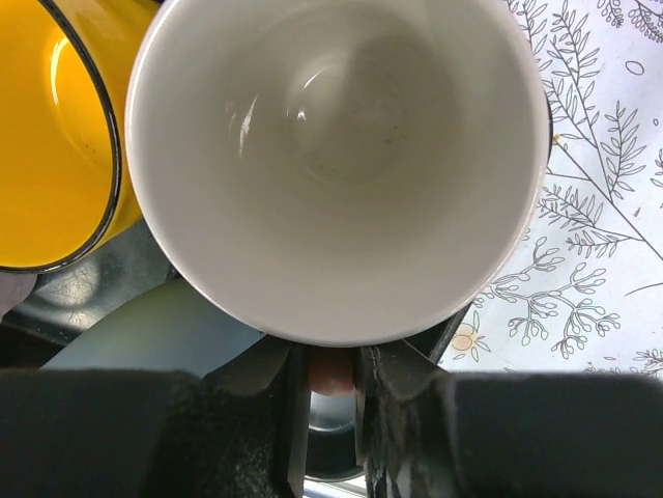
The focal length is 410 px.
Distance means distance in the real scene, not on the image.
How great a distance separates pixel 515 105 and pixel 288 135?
0.244 feet

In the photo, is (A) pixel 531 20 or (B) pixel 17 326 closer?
(A) pixel 531 20

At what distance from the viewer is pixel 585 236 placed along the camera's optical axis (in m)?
0.18

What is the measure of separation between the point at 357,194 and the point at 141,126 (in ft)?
0.24

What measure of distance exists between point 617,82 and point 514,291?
9.8 cm

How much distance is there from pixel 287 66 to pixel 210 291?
7.0 cm

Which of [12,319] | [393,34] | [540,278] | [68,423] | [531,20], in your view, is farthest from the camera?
[12,319]

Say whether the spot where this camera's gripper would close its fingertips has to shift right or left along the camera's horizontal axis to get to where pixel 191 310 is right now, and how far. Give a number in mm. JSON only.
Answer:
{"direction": "left", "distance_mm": 56}

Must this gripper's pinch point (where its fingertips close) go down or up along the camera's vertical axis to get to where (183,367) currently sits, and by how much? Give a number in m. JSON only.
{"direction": "down", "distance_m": 0.020}

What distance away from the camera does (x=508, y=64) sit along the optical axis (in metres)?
0.08

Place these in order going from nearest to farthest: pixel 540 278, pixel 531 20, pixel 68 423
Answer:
pixel 68 423, pixel 531 20, pixel 540 278

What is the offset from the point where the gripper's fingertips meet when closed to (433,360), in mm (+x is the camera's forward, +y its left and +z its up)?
(41, -47, -32)

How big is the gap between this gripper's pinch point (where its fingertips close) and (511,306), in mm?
104

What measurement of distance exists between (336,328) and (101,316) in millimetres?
201

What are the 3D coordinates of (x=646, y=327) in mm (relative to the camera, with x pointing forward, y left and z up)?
(199, -155, -37)

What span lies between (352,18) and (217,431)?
0.339 ft

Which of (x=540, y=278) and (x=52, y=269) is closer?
(x=52, y=269)

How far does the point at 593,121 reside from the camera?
16.4 cm

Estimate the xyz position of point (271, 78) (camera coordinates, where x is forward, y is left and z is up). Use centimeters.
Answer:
(11.7, 1.8, 5.1)

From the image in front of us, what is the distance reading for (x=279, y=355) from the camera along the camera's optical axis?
0.09 meters

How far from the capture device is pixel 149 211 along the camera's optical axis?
0.286ft

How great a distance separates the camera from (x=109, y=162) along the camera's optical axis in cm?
18.4

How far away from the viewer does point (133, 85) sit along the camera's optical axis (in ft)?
0.26

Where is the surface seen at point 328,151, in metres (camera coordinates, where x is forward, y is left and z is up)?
(0.141, 0.002, 0.035)

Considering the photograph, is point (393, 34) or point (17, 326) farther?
point (17, 326)

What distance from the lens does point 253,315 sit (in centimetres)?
9.2

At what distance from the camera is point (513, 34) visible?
7.6 cm
